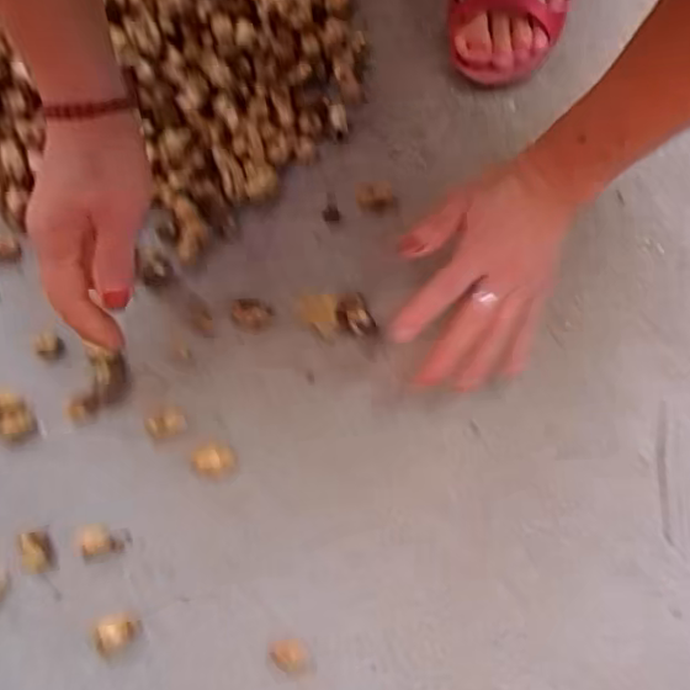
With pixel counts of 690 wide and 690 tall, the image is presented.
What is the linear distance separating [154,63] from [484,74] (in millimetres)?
230

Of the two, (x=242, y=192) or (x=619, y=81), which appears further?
(x=242, y=192)

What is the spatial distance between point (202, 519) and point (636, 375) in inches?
11.93

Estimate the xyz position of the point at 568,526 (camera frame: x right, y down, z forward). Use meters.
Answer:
(0.149, 0.119, 0.433)

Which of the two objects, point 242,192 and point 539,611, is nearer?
point 539,611

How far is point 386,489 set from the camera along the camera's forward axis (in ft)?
1.502

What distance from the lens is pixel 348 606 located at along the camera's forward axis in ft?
1.455

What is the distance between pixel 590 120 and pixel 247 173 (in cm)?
23.9

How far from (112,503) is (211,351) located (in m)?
0.115

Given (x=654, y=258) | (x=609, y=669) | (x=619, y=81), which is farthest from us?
(x=654, y=258)

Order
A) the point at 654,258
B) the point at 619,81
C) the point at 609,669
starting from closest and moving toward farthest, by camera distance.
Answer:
the point at 619,81 → the point at 609,669 → the point at 654,258

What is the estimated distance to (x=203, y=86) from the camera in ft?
1.639

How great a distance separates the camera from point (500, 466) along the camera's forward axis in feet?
1.475

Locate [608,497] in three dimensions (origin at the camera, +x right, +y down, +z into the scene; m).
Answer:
(0.176, 0.101, 0.433)

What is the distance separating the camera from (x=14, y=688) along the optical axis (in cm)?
46.4

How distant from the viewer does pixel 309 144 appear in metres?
0.501

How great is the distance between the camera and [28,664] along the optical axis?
467 millimetres

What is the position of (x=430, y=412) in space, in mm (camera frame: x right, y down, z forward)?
(62, 45, 463)

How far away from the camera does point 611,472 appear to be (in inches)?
17.15

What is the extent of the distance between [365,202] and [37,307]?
0.759 feet

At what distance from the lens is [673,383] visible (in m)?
0.436

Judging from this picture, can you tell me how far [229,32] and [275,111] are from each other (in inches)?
2.52

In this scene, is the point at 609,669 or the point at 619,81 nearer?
the point at 619,81
